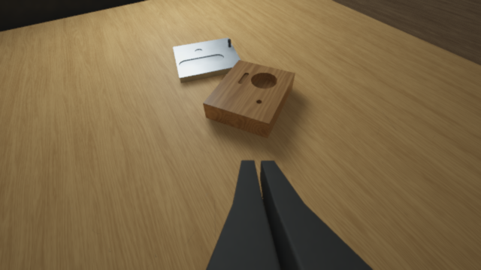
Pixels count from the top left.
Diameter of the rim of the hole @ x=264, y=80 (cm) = 5.2 cm
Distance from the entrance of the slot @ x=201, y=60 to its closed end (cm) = 0.5 cm
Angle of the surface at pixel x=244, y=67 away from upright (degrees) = 90 deg
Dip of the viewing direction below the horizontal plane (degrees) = 51 deg
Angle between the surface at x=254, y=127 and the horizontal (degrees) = 90 deg
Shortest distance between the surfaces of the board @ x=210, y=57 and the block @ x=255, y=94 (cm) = 1.1 cm
